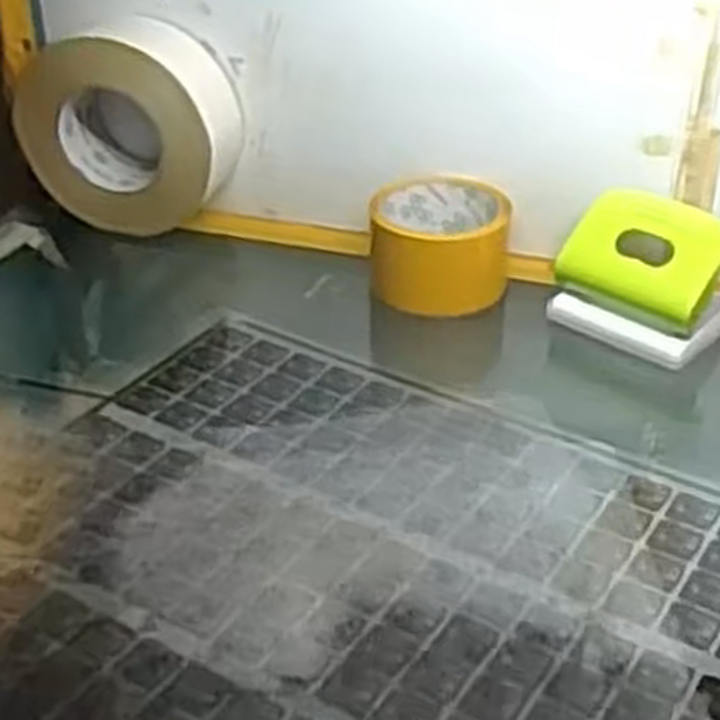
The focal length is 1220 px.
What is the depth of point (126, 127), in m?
0.805
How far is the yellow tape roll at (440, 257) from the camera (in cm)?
81.3
